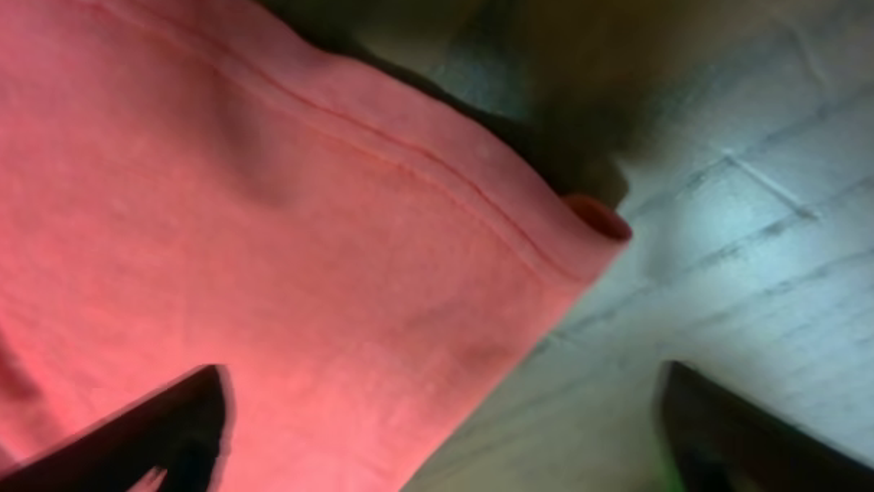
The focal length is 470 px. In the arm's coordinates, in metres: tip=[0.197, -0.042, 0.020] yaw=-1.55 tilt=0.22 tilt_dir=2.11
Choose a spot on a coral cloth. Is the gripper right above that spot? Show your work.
Coral cloth: pixel (260, 217)
Spot straight below the gripper: (466, 293)
Offset right in the image ~ -0.058 m
Offset up in the image ~ 0.017 m
Image right, in the arm's axes = (cos(yaw), sin(yaw)) = (cos(-1.55), sin(-1.55)) = (0.021, -1.000)
Image up, in the arm's axes = (-sin(yaw), cos(yaw)) = (1.000, 0.021)
Move = offset right * image right + offset up * image up = -0.058 * (0.021, -1.000) + 0.017 * (1.000, 0.021) = (0.016, 0.058) m
Target = tip + move = (0.197, -0.042) + (0.016, 0.058) = (0.213, 0.016) m
Length of the move = sqrt(0.016**2 + 0.058**2) = 0.060 m
Lined up (within 0.02 m)? 0.060 >= 0.02, so no
